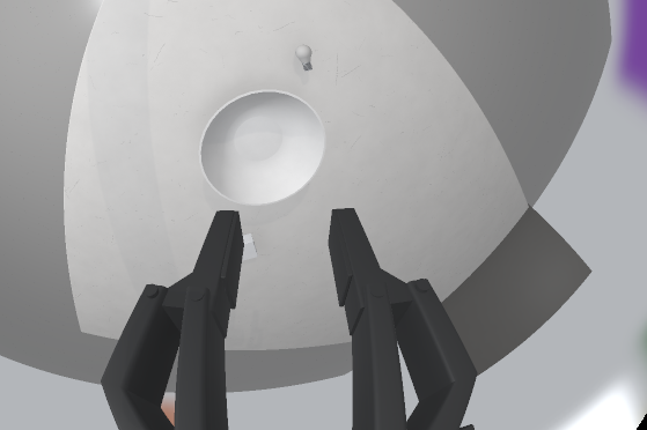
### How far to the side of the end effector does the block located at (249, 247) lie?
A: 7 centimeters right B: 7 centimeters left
B

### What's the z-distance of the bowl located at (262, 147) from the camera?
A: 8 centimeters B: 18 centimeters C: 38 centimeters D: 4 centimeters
C

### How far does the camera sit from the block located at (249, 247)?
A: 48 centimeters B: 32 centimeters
A

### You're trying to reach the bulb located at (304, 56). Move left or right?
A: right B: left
A

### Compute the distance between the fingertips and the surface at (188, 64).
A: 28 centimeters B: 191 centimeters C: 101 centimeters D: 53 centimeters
A

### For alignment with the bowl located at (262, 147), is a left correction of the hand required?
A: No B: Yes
B

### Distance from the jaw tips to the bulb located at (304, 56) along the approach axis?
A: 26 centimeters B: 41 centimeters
A

